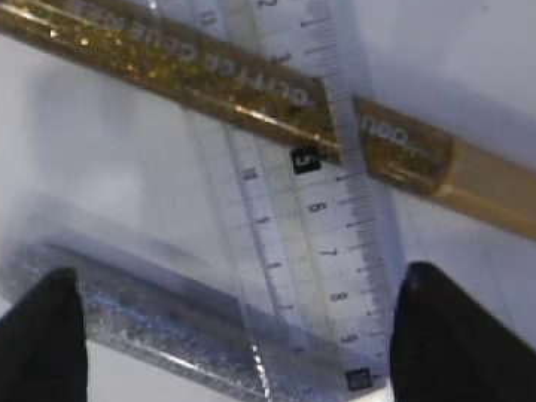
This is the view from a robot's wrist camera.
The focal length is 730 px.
Hey, is the gold glue stick at pixel (x=213, y=88) within 0.018 m of your fingertips right now?
1) Yes 2) No
=> 2) No
Hey, is the silver glue stick at pixel (x=168, y=325) within 0.05 m of your fingertips right now?
1) No 2) Yes
=> 2) Yes
